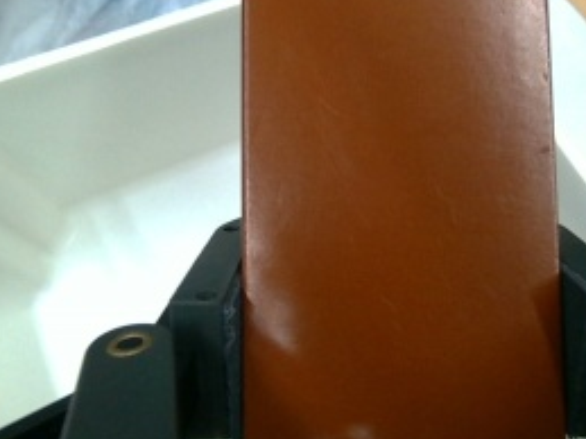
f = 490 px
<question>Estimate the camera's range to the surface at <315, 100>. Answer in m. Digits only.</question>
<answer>0.079</answer>
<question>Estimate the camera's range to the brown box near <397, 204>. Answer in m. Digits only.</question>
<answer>0.077</answer>
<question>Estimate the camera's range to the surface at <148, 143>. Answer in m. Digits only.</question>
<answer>0.212</answer>
